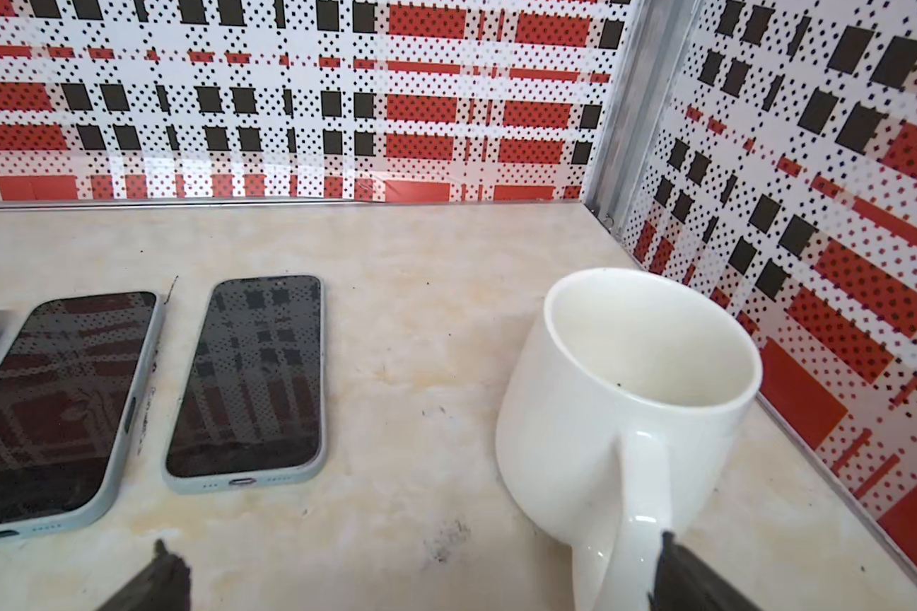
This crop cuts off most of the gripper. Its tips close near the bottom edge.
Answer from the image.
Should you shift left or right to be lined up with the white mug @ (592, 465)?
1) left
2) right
2
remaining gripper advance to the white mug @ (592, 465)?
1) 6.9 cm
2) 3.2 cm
1
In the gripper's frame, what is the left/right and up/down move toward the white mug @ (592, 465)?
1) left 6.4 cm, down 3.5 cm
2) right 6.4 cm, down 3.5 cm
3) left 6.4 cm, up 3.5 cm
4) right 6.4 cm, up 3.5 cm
2
